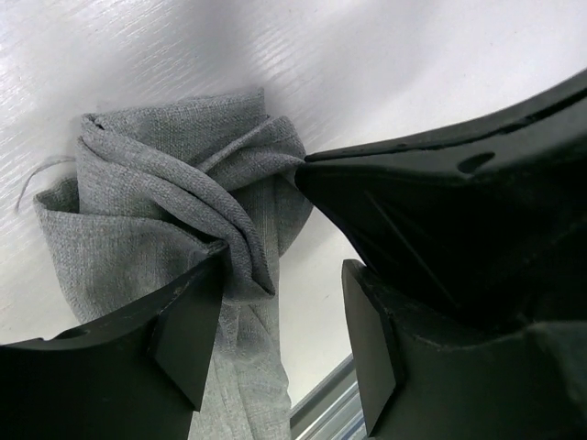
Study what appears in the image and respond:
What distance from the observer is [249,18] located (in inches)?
5.54

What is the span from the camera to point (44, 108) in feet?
0.387

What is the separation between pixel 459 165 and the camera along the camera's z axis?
0.085 meters

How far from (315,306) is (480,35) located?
0.196 metres

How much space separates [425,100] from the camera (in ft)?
0.695

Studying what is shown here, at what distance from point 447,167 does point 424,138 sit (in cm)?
2.5

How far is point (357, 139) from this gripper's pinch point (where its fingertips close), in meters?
0.088

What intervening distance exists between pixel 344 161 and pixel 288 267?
0.101m

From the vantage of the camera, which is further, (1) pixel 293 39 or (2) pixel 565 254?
(1) pixel 293 39

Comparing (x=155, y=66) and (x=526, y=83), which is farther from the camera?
(x=526, y=83)

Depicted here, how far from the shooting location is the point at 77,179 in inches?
4.97

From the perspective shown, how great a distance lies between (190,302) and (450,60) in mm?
199

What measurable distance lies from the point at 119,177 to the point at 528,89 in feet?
0.943

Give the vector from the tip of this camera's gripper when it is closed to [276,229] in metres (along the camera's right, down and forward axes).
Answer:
(-0.004, -0.014, 0.023)

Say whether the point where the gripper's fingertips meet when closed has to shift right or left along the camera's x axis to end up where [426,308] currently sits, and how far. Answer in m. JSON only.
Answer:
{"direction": "right", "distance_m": 0.040}

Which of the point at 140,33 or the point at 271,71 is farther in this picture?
the point at 271,71

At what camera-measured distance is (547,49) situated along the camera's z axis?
0.844 ft

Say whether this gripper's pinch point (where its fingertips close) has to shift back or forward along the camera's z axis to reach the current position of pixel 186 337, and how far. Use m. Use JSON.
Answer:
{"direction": "back", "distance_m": 0.042}

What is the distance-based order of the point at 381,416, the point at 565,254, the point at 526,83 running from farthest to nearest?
the point at 526,83, the point at 381,416, the point at 565,254

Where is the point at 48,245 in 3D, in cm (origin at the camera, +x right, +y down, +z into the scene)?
(-9.0, 0.7, 12.9)

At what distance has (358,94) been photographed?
0.184 meters

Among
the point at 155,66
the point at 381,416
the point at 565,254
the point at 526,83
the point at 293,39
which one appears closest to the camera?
the point at 565,254

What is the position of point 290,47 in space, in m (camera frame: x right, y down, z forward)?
(-0.003, -0.077, 0.154)

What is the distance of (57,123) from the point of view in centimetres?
12.2

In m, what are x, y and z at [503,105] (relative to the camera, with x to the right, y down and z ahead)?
(0.149, -0.086, 0.256)

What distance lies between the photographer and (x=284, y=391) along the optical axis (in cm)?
23.9

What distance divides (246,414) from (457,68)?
0.250 metres
